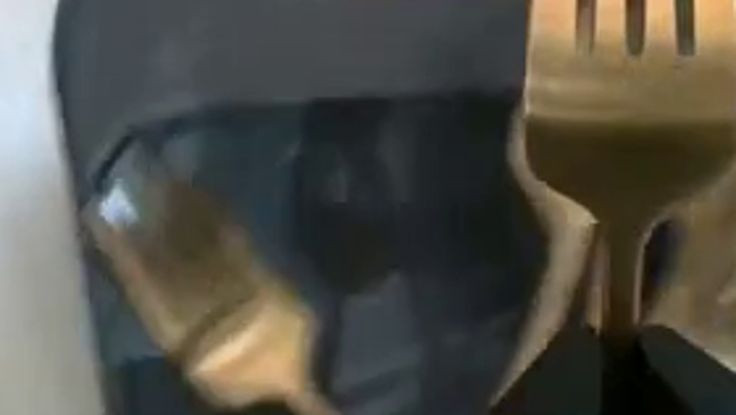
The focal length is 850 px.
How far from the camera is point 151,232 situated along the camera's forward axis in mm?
171

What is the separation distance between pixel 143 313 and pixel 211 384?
0.060ft

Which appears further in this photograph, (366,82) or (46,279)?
(366,82)

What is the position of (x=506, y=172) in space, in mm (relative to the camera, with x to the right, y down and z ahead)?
(34, -9, 203)

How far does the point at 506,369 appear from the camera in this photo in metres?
0.196

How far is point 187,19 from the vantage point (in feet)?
0.597

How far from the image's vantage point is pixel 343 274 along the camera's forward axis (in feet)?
0.602

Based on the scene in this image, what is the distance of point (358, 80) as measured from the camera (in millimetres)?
192

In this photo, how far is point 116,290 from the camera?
0.168 m

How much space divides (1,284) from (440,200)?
8.7 cm

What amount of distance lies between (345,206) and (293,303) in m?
0.023

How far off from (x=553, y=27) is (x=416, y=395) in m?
0.105

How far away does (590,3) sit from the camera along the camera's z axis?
0.105m

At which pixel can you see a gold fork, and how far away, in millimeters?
[634, 98], 99 millimeters

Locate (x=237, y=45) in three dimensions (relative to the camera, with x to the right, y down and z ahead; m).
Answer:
(-0.025, -0.033, 0.184)

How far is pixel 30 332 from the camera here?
166mm

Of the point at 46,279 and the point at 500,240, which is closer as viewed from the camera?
the point at 46,279
